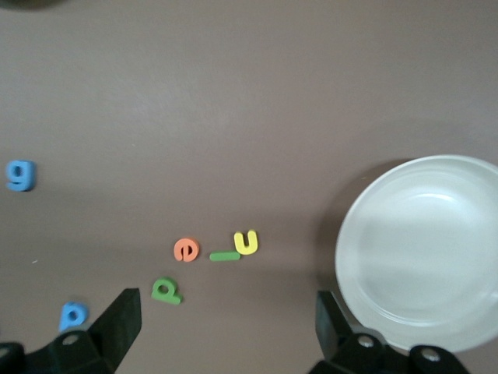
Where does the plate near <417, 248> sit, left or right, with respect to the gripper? Right
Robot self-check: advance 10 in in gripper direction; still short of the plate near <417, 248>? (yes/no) No
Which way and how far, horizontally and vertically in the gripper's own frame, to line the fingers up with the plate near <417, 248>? Right by 7.3 in; down by 0.8 in
